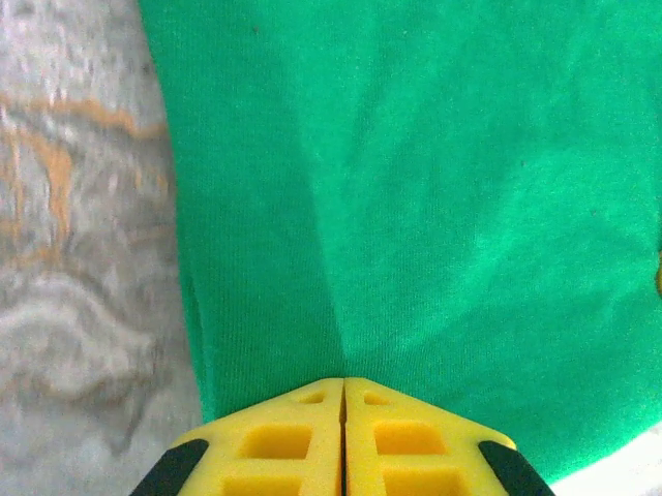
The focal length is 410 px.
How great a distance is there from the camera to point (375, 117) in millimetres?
96

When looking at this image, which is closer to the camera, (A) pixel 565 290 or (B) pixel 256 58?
(B) pixel 256 58

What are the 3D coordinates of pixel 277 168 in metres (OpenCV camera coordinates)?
(-0.013, -0.018, 0.089)

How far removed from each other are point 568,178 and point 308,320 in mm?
87

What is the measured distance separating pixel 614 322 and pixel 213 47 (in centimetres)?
13.8

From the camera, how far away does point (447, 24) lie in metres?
0.10

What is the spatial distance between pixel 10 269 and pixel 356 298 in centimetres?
6.8

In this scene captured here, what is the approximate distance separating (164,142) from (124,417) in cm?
5.6

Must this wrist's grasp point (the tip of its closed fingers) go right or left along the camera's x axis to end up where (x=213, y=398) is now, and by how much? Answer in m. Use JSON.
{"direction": "left", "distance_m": 0.026}

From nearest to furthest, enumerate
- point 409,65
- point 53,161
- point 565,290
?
point 53,161, point 409,65, point 565,290

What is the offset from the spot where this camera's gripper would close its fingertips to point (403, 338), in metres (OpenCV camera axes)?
(0.015, -0.013, 0.005)

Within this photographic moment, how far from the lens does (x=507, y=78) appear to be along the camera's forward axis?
4.31 inches

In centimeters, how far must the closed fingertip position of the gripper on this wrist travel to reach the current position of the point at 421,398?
2.1

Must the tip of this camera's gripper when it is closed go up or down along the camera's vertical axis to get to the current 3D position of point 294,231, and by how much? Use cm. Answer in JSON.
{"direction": "up", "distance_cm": 3.9}

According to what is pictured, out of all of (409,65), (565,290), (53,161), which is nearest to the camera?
(53,161)

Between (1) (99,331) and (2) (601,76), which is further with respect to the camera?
(2) (601,76)

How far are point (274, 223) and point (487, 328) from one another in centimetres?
6.3

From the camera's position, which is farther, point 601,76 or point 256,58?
point 601,76

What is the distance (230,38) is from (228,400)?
7.6 centimetres

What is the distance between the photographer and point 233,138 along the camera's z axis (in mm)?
86

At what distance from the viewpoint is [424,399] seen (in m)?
0.10

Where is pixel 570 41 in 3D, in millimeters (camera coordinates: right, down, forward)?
(69, -61, 118)

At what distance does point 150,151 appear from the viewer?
8.2 cm

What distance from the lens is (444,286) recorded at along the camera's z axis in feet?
0.33

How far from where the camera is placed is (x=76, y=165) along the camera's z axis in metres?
0.08

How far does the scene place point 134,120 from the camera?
81 millimetres

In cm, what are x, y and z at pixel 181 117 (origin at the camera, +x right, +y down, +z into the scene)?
(-3.1, -2.7, 8.2)
